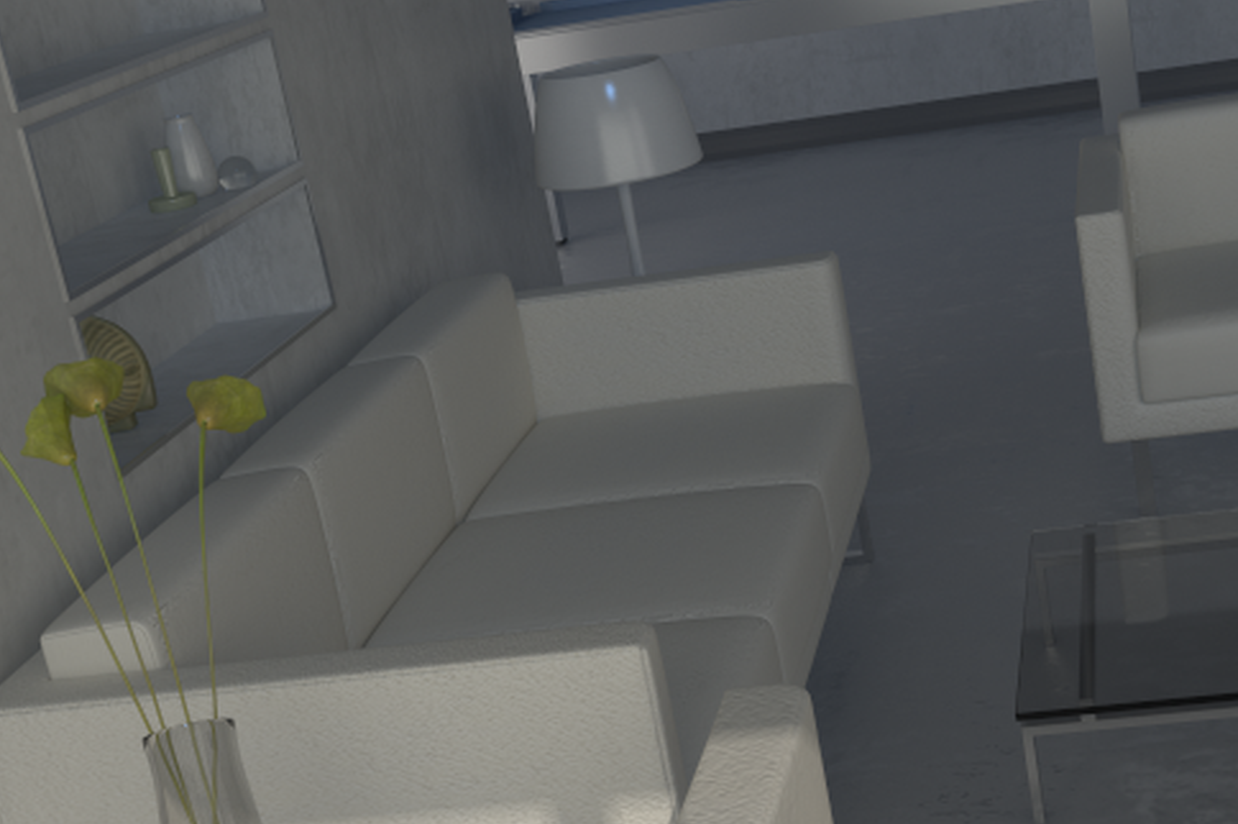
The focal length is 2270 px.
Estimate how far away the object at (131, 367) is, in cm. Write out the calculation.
Endpoints: (98, 315), (132, 430)
Real span: about 17.5 cm
Apparent span = sqrt((132 - 98)^2 + (430 - 315)^2) = 120 px
Depth = focal length * real span / apparent span = 2270 * 17.5 / 120 = 331.0 cm
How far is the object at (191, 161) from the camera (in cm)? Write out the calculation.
Endpoints: (182, 115), (199, 197)
Real span: about 13.7 cm
Apparent span = sqrt((199 - 182)^2 + (197 - 115)^2) = 84 px
Depth = focal length * real span / apparent span = 2270 * 13.7 / 84 = 370.2 cm
